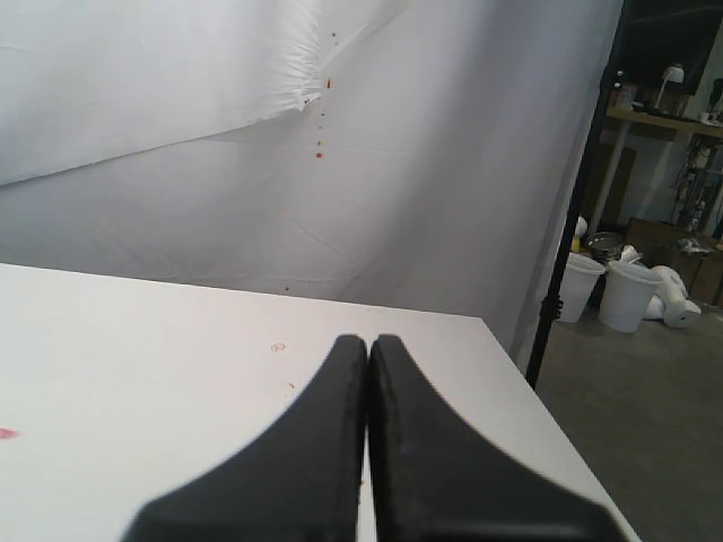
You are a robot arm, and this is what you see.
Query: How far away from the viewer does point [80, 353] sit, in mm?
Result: 523 mm
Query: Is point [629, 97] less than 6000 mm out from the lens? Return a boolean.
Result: true
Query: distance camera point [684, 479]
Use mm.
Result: 1868 mm
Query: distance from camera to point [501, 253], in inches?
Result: 43.4 in
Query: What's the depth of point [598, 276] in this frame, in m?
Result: 3.018 m
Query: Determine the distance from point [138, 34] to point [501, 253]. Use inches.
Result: 29.4 in
